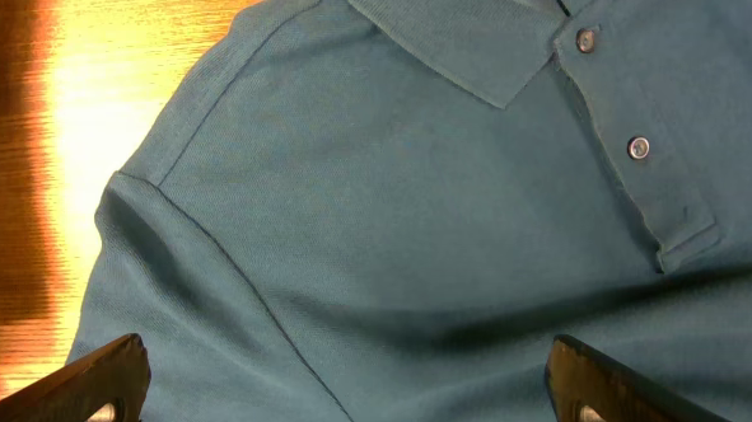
Question: Taking x as the pixel column, increasing rightward, which object would argmin over x return: the button at (639,144) or the collar at (475,26)?
Answer: the collar

Question: Suppose the gripper picks items starting from the bottom of the frame and working up. Which of the collar at (475,26) or the button at (639,144) does it pick first?
Answer: the button

Question: Scrolling through this picture from its upper end, which of the collar at (475,26) or the button at (639,144) do you come across first?
Answer: the collar

Question: Which way should I push the button at (639,144) to get it farther from the collar at (475,26): left or right, from the camera's view?
Answer: right

